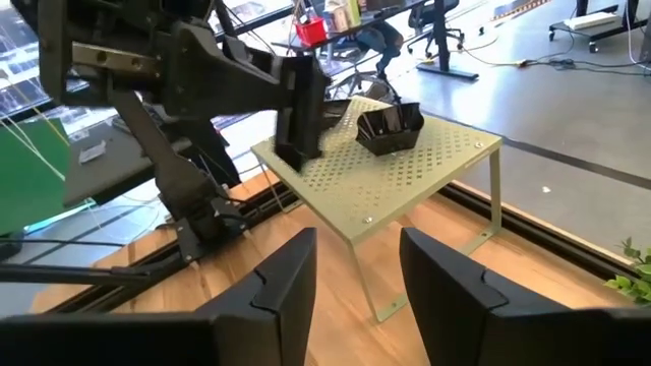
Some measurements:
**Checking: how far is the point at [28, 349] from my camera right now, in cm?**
3.5 centimetres

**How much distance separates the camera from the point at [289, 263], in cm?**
7.7 centimetres

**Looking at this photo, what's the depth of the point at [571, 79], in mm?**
2505 millimetres

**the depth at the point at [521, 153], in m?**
1.980 metres

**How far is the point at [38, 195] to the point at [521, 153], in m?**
3.491 metres

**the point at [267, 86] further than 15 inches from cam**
no

